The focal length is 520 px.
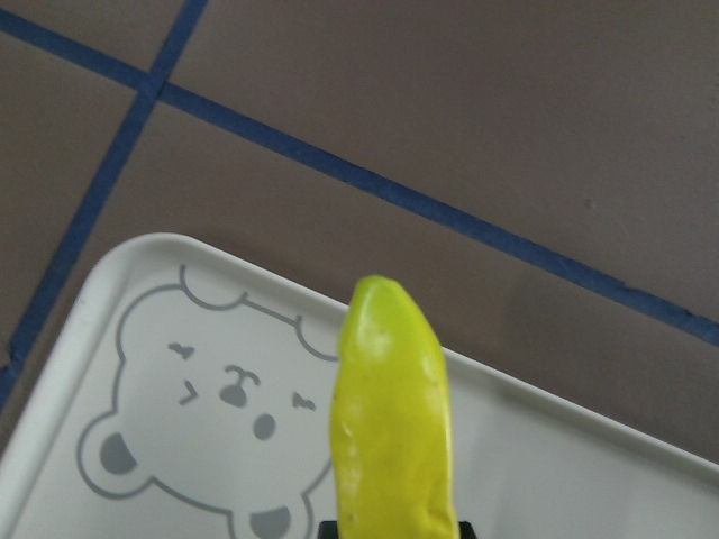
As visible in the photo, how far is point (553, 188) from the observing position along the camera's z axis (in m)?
0.242

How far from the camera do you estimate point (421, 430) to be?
0.422 ft

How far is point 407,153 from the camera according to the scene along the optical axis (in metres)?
0.242

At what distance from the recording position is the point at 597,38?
0.832ft

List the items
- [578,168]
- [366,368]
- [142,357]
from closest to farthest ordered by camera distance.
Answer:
[366,368], [142,357], [578,168]

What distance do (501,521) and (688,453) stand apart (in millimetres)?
84

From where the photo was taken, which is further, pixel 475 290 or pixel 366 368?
pixel 475 290

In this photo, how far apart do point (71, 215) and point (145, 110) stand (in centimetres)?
5.8

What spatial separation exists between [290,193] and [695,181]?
19.0 cm

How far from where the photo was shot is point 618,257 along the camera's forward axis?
239 mm

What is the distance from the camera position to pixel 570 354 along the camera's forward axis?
0.761 feet

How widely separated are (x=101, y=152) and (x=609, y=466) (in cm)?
26.4

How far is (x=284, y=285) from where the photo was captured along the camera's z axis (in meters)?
0.225

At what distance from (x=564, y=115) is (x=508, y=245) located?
0.228 ft

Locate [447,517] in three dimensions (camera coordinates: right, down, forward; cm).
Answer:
(2.1, 5.9, 12.6)

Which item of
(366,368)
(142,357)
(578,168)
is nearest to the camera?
(366,368)

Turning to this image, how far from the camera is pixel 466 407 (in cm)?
22.6

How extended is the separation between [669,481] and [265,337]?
0.185 meters

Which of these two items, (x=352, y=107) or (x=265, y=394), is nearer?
(x=265, y=394)

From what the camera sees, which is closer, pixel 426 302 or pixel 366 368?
pixel 366 368

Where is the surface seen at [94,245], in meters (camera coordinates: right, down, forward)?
(-0.117, -0.012, 0.231)

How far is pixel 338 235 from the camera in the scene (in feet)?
0.773

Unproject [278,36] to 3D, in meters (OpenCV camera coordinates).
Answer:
(-0.039, -0.112, 0.248)
